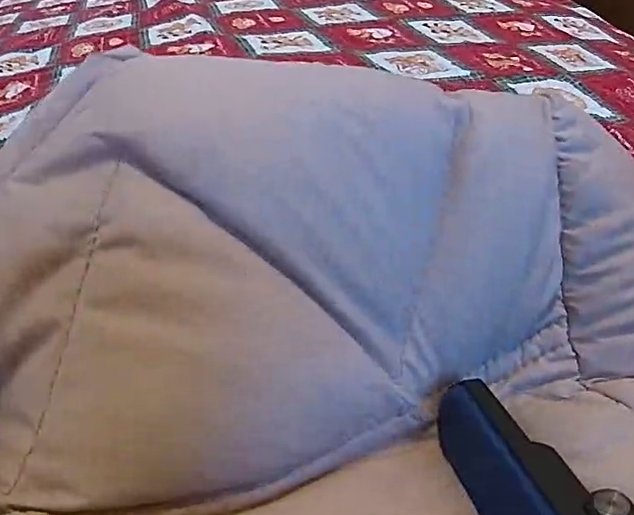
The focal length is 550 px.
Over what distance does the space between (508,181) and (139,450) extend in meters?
0.087

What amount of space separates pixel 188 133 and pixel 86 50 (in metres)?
0.546

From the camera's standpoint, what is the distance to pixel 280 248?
9.5 centimetres

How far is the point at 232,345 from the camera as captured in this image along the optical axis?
0.088m

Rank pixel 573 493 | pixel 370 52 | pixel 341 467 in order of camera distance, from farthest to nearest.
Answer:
pixel 370 52 → pixel 341 467 → pixel 573 493

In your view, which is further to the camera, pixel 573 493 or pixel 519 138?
pixel 519 138

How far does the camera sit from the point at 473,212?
107 millimetres

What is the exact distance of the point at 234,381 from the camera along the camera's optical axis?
0.087 meters

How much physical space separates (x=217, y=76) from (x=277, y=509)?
8.0cm

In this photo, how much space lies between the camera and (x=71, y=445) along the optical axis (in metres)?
0.081

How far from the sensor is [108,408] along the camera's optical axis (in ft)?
0.272

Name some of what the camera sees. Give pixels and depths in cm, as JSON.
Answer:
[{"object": "red patterned bedspread", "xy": [295, 7], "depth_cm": 63.9}, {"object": "puffy beige quilted jacket", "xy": [295, 256], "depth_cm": 9.5}]

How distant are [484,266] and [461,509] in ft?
0.154

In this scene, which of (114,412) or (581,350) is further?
(581,350)

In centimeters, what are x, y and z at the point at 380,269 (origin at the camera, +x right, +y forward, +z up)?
(1.2, 10.1, -0.2)

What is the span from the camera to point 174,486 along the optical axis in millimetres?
82

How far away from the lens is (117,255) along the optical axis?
88 mm

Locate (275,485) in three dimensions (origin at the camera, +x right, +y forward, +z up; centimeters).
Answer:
(-0.6, 8.7, -3.9)
